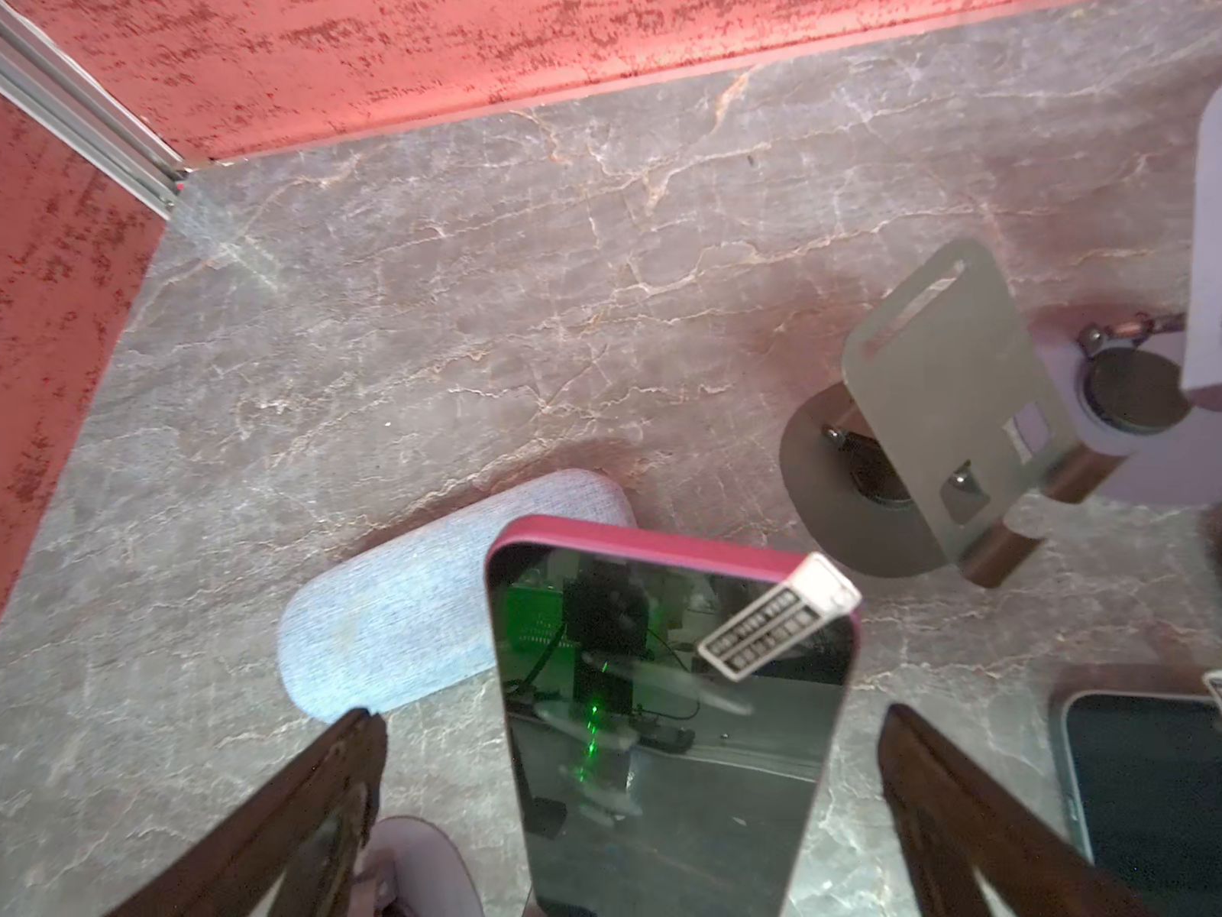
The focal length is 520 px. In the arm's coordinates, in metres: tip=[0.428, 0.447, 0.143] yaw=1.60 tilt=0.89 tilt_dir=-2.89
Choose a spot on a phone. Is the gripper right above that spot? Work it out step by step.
Phone: pixel (670, 715)
Where the gripper would land: (637, 730)
Gap right in the image ≈ 0.007 m
Gap up in the image ≈ 0.003 m
Image right, in the arm's axes = (cos(yaw), sin(yaw)) = (cos(1.60), sin(1.60)) = (-0.029, 1.000)
Image up, in the arm's axes = (-sin(yaw), cos(yaw)) = (-1.000, -0.029)
Move = gap right × image right + gap up × image up = 0.007 × (-0.029, 1.000) + 0.003 × (-1.000, -0.029) = (-0.003, 0.007) m
Goal = tip + move = (0.428, 0.447) + (-0.003, 0.007) = (0.425, 0.454) m
Length of the move = √((-0.003)² + 0.007²) = 0.008 m
Lined up (within 0.02 m)? 0.008 < 0.02, so yes
